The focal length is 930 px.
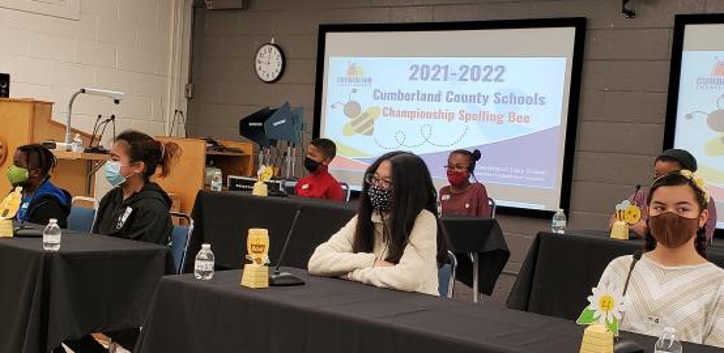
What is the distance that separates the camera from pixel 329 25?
773 centimetres

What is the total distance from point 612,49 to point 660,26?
357 mm

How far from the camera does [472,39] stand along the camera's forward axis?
6977 millimetres

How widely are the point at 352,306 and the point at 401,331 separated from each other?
0.93ft

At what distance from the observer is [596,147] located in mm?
6356

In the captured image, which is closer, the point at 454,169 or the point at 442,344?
the point at 442,344

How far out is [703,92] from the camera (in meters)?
5.93

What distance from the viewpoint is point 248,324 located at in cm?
267

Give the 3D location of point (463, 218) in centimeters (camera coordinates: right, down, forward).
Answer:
(59, 25, 535)

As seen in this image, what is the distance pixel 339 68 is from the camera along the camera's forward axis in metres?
7.68

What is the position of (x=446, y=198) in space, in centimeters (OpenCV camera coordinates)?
(55, 14, 602)

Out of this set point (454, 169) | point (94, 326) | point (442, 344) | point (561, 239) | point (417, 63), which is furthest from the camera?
point (417, 63)

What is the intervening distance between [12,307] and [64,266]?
28cm

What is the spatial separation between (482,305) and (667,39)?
3.89 meters

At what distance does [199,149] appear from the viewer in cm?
706

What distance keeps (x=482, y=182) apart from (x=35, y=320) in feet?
13.9

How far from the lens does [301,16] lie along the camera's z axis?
26.1ft

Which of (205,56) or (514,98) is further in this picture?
(205,56)

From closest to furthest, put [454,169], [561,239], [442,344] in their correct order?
1. [442,344]
2. [561,239]
3. [454,169]

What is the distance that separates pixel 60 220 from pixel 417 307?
236 centimetres

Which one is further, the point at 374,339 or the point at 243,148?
the point at 243,148

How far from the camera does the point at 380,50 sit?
746cm

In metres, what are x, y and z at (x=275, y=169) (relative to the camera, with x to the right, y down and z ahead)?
(-0.70, -0.06, 7.48)
